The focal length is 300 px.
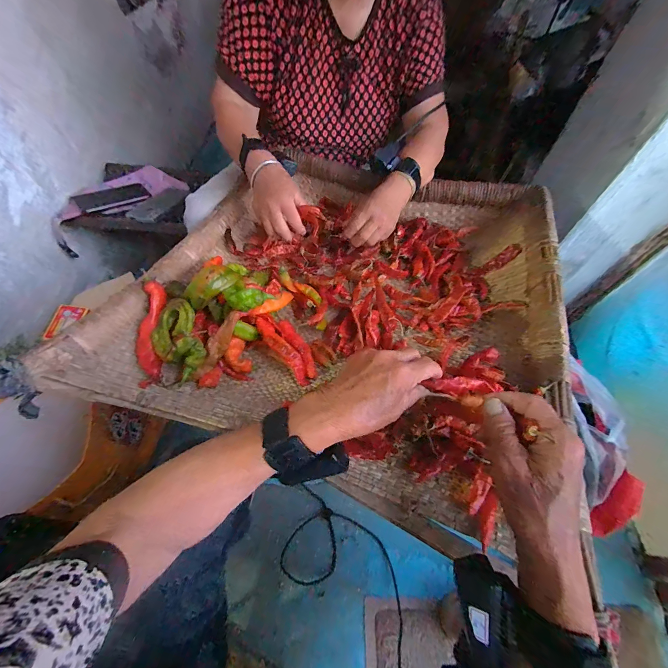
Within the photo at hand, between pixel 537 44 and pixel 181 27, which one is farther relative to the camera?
pixel 181 27

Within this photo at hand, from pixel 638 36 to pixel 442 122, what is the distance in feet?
1.387

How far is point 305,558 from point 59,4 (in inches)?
55.23

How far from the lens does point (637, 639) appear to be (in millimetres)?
602

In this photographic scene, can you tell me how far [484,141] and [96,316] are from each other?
1.271 meters

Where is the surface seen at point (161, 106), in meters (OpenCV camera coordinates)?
(-0.659, -0.868, 1.157)

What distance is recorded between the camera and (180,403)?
0.409m

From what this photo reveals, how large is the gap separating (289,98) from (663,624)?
1269 millimetres

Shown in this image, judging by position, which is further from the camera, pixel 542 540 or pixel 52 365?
pixel 52 365

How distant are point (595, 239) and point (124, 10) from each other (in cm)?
150.3

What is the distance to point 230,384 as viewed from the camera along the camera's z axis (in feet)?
1.480

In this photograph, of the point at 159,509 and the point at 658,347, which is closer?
the point at 159,509

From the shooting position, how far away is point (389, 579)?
2.075 ft

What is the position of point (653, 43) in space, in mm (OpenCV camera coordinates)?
(605, -549, 575)

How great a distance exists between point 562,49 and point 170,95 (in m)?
1.356

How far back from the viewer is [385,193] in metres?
0.537

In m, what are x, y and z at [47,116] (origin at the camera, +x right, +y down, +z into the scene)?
(-0.665, -0.506, 0.705)

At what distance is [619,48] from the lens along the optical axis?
653 mm

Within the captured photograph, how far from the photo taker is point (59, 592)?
0.181m

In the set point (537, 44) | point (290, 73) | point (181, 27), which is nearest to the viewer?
point (290, 73)

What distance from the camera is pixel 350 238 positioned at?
1.804 ft

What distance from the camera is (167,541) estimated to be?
0.258 metres

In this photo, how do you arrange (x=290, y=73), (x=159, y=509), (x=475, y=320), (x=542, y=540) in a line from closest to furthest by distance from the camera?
1. (x=542, y=540)
2. (x=159, y=509)
3. (x=475, y=320)
4. (x=290, y=73)
